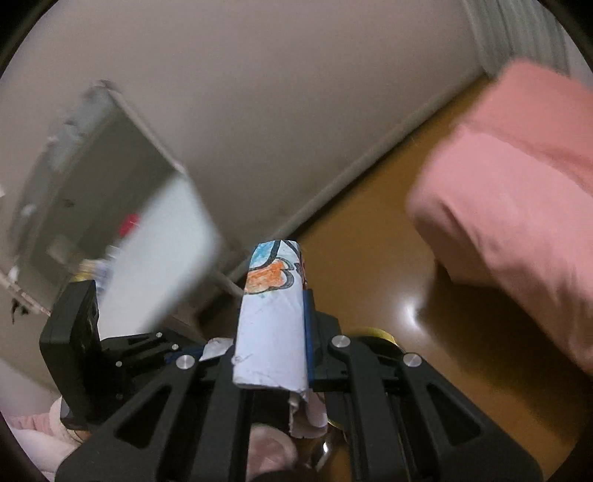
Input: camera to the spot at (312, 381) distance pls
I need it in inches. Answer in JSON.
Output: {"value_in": 2.7}
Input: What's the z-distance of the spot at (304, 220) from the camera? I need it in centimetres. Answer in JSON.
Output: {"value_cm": 104.5}
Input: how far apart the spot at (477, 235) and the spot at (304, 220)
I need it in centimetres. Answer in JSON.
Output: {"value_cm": 81.3}
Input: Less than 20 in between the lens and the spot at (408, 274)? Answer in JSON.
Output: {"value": false}
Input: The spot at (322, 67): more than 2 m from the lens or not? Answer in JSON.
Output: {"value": false}
